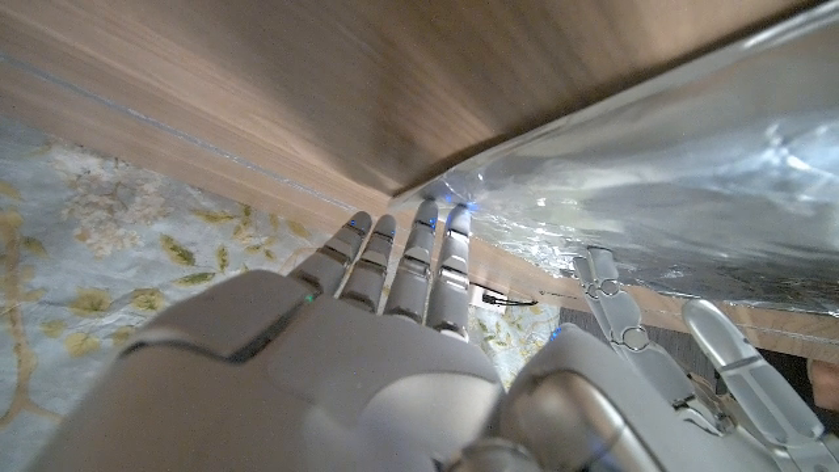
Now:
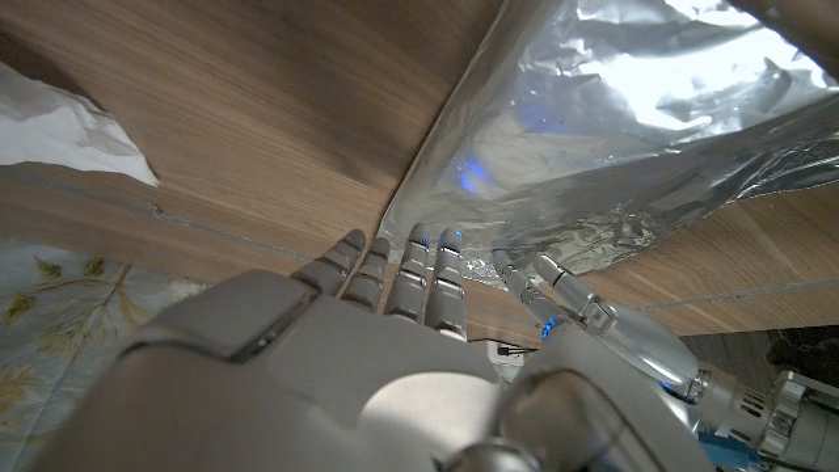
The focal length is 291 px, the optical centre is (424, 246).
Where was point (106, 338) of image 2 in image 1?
out of view
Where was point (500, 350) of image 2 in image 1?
[485, 298]
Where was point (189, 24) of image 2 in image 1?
out of view
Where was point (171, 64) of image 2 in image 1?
out of view
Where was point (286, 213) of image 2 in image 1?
[195, 84]
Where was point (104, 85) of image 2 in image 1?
out of view
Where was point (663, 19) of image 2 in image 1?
out of view
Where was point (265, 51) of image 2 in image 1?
out of view
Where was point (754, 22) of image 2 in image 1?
out of view
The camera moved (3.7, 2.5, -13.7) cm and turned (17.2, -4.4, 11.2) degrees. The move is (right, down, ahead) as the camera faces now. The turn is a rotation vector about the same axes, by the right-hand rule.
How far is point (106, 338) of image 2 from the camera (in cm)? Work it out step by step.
Same point in image 1: out of view, so can't triangulate
Depth by eye ≈ 44.1 cm
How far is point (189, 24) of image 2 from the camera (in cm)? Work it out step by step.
Same point in image 1: out of view, so can't triangulate
Depth by eye ≈ 13.9 cm
